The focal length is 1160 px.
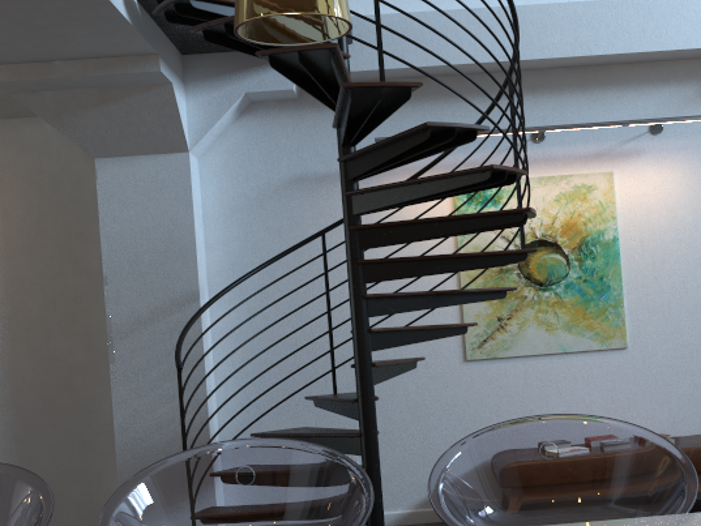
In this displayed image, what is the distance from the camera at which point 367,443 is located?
622cm

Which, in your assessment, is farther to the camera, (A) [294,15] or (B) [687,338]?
(B) [687,338]

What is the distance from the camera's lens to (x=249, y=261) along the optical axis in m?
7.86

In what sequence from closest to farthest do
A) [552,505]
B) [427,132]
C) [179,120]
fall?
[552,505], [427,132], [179,120]

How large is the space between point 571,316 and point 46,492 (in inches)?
224

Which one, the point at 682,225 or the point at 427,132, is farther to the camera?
the point at 682,225

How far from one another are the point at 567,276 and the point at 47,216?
3.48 meters

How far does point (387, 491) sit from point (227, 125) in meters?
2.66

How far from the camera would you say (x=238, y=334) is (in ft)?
25.7

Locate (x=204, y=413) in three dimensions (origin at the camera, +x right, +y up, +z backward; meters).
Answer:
(-0.93, -0.96, -7.50)

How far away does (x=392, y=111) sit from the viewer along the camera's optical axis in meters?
5.75

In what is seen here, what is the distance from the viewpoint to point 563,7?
7548 mm

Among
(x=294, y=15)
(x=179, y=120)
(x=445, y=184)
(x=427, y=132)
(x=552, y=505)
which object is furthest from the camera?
(x=179, y=120)

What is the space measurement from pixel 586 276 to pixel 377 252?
55.8 inches

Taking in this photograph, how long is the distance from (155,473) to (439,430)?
5.40m

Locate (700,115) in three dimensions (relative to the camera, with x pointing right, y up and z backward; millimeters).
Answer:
(2295, 974, -7470)

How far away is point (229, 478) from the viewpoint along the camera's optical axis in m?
2.49

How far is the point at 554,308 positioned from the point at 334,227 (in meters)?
1.60

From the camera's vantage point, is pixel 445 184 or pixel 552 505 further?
pixel 445 184

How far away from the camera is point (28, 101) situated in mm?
7364

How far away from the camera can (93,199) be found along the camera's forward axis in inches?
313

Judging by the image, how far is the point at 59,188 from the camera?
26.1 feet

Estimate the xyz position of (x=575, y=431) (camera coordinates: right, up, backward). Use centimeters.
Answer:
(48, -36, -244)
